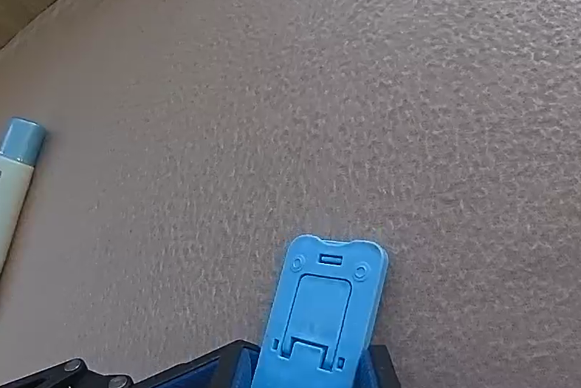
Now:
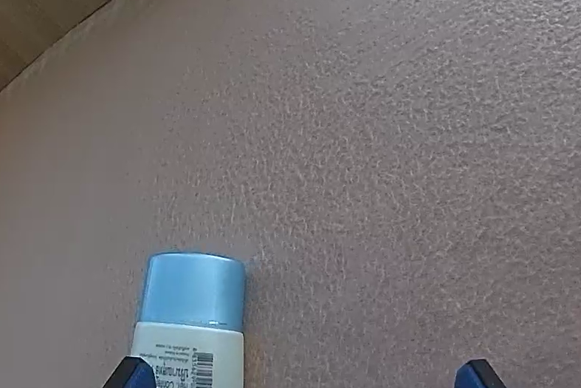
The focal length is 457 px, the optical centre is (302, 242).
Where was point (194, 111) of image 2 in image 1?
[134, 130]
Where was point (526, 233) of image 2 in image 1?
[463, 340]
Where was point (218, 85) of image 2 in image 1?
[159, 102]
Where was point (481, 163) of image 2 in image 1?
[423, 244]
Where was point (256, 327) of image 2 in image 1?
hidden
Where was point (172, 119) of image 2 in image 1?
[114, 137]
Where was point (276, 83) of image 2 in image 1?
[214, 108]
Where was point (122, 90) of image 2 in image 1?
[75, 93]
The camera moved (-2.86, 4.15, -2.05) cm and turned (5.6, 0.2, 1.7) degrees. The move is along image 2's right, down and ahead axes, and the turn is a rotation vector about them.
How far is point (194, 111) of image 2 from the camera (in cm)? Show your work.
Match in image 1: (134, 130)
Lens distortion: too large to triangulate
Depth: about 25.0 cm
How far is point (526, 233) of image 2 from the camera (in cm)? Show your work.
Match in image 1: (463, 340)
Lens distortion: too large to triangulate
Depth: about 14.0 cm
